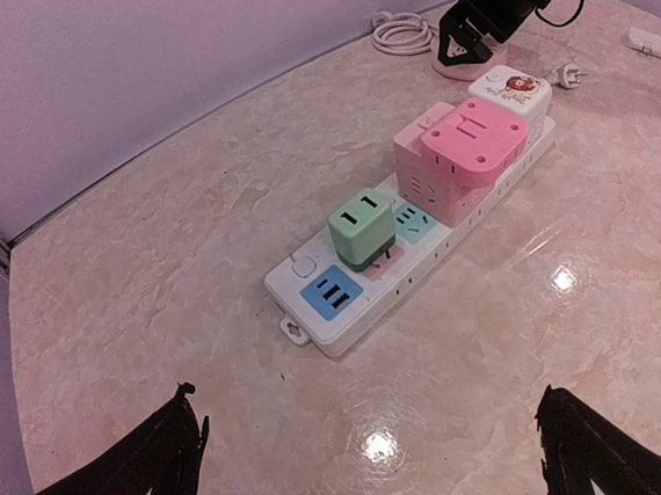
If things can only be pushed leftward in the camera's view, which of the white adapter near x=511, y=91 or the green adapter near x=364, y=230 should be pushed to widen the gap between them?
The green adapter
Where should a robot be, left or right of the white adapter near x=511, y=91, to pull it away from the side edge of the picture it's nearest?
Left
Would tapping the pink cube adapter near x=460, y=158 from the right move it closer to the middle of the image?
Yes
